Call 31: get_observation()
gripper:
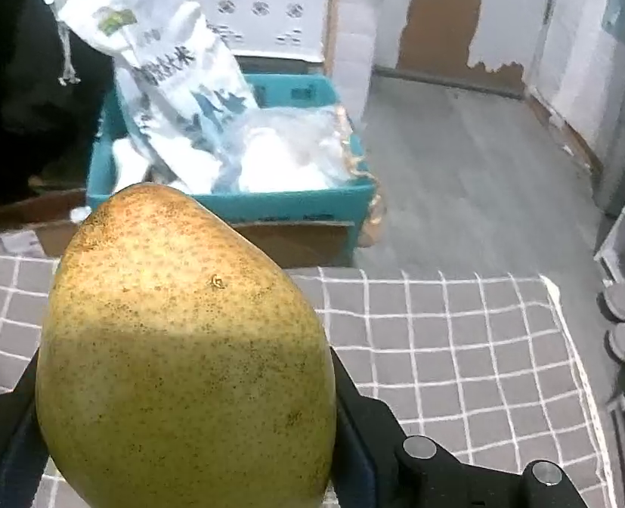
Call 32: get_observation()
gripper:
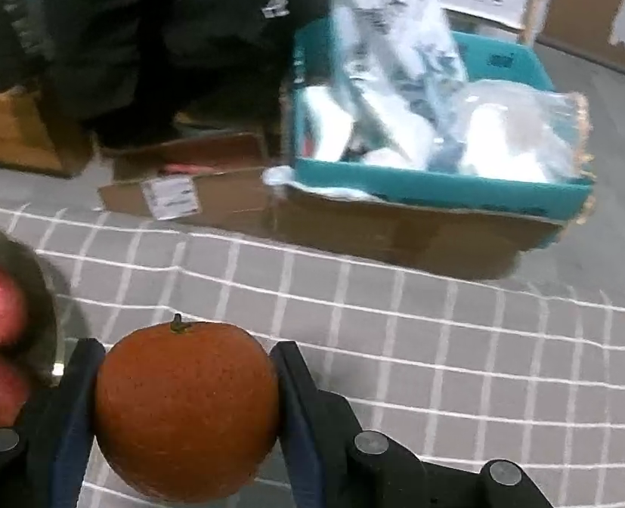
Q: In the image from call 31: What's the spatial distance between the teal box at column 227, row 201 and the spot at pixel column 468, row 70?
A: around 1468 mm
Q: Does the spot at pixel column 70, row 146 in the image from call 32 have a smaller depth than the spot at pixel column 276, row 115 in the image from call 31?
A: no
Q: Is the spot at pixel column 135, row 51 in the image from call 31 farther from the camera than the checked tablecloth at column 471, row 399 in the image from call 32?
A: yes
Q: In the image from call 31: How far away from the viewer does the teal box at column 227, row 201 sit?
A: around 527 mm
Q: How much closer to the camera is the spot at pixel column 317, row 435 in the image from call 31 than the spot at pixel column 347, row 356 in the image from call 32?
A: 241 mm
